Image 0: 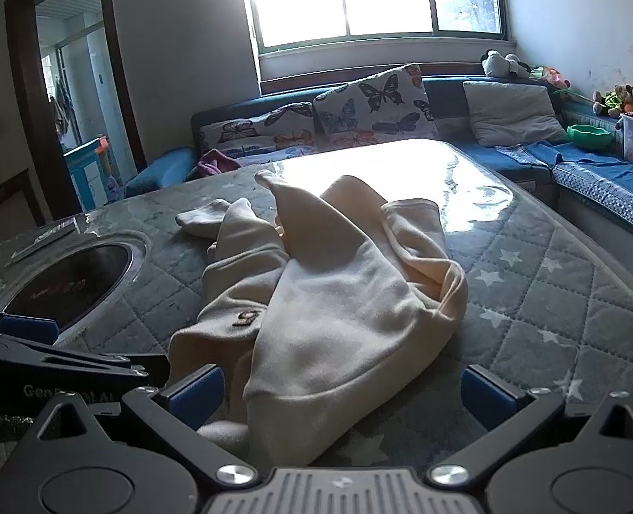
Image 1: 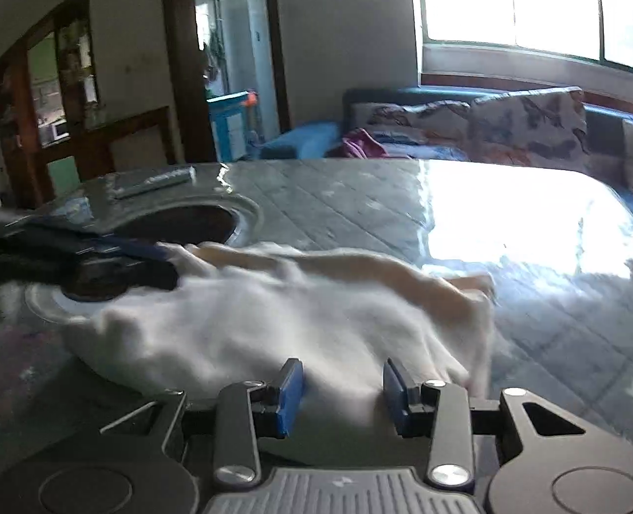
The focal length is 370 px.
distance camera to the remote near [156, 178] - 63.2 cm
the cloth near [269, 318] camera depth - 21.1 cm
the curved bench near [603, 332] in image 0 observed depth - 17.8 cm
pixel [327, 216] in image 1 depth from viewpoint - 38.9 cm
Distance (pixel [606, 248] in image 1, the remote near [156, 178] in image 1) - 70.1 cm
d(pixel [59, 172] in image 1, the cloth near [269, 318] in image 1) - 345.3 cm
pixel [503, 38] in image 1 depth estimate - 191.9 cm
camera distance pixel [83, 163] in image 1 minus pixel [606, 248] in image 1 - 208.1 cm
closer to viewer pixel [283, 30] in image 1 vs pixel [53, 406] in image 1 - pixel [53, 406] in image 1
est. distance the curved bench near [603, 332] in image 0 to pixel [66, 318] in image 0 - 46.8 cm
